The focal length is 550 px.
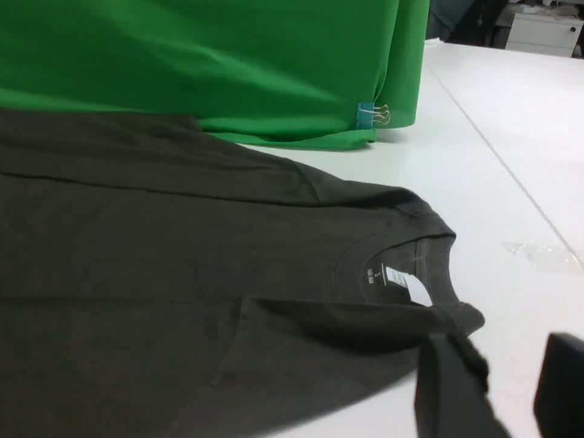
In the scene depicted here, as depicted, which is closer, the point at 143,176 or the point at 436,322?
the point at 436,322

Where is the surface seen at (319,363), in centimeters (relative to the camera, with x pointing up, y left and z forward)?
(-9.2, -1.8, 34.8)

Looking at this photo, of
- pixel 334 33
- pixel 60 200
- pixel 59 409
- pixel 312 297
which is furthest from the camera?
pixel 334 33

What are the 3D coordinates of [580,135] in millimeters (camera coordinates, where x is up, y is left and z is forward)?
(119, -410, 786)

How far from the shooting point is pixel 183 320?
14.71 inches

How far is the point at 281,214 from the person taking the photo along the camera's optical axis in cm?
51.7

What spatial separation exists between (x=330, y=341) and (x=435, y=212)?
22.2cm

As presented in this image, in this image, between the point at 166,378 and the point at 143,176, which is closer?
the point at 166,378

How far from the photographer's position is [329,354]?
0.36 metres

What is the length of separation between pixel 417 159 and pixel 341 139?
3.67 inches

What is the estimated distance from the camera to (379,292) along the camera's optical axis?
1.380 ft

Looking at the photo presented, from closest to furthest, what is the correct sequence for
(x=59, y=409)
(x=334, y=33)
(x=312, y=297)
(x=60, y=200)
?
(x=59, y=409)
(x=312, y=297)
(x=60, y=200)
(x=334, y=33)

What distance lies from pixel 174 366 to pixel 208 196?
8.92 inches

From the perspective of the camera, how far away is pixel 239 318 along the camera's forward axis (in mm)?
380

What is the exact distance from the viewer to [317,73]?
25.85 inches

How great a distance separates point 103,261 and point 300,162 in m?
0.25

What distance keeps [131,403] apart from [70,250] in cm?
17.0

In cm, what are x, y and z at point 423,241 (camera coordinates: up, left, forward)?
(-2.0, -11.8, 49.3)

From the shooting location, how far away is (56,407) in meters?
0.30

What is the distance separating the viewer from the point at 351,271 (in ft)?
1.46

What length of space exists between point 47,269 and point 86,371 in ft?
0.38

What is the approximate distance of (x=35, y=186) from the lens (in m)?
0.52
